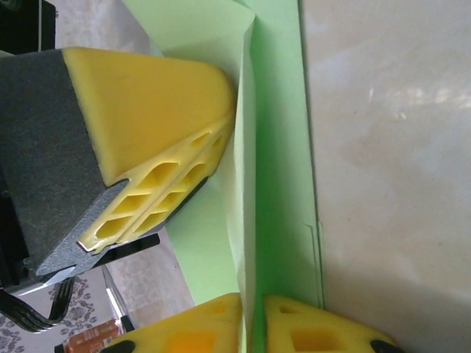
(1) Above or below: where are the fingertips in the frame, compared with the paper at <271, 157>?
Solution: In the frame, the fingertips are below the paper at <271, 157>.
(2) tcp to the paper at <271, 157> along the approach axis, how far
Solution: 11 mm along the approach axis.
